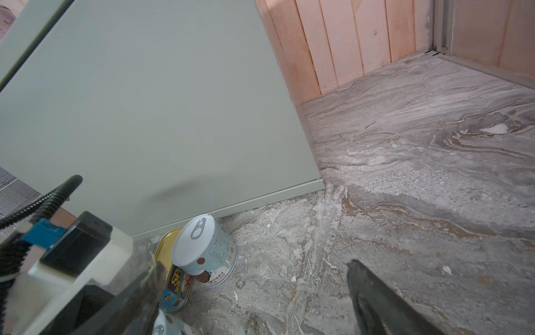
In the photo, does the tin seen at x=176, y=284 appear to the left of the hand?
yes

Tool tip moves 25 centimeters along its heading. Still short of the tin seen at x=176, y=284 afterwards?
no

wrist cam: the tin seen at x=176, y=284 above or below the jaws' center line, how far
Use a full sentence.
Measured in the wrist cam image, the tin seen at x=176, y=284's vertical distance from the end effector's aim line is 17.3 centimeters down.

